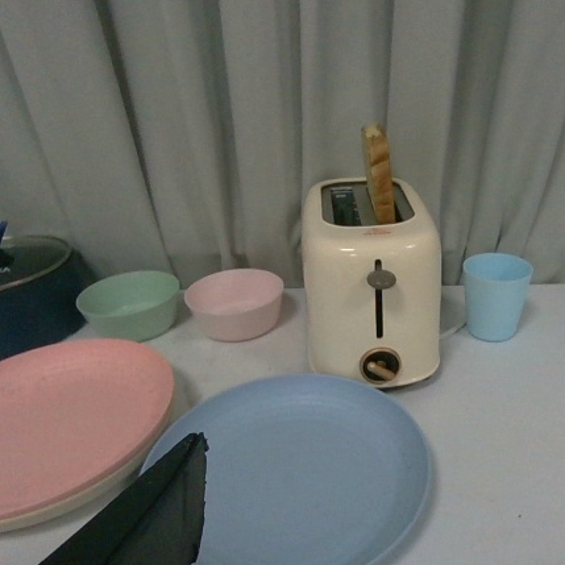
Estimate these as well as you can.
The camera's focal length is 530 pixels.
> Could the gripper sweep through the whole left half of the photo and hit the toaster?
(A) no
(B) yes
A
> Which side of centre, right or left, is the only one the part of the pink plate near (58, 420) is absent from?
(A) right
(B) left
A
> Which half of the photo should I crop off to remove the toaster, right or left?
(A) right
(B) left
A
